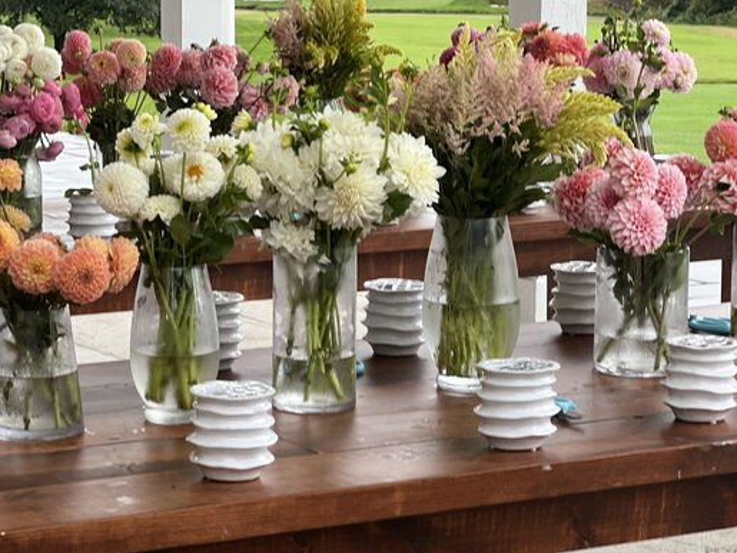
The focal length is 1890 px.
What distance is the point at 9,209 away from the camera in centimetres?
241

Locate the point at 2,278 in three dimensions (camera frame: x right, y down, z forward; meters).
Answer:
(-0.44, 0.00, 2.26)

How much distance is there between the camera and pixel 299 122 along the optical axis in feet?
7.78

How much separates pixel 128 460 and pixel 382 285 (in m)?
0.85

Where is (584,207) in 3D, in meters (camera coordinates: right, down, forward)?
(0.30, -0.10, 2.64)

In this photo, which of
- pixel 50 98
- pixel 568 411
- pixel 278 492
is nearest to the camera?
pixel 278 492

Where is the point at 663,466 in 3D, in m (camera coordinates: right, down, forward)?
(0.36, 0.23, 2.29)

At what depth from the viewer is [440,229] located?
2.62 meters

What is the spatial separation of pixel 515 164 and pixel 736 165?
36 cm

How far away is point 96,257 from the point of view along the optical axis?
86.7 inches

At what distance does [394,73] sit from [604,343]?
0.52 metres

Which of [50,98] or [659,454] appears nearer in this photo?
[659,454]

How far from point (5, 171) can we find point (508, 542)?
0.84 meters

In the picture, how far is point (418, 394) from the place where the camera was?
8.62 feet

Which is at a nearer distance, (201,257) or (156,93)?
(201,257)

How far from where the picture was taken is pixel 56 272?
222 centimetres

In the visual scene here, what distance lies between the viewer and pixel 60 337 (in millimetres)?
2324

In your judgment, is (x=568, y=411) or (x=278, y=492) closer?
(x=278, y=492)

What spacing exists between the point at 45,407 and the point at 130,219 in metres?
0.25

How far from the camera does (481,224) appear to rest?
260cm

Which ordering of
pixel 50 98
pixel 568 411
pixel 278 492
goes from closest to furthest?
1. pixel 278 492
2. pixel 568 411
3. pixel 50 98

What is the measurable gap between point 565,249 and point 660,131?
10.3 metres

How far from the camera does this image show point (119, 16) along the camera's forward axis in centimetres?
1756
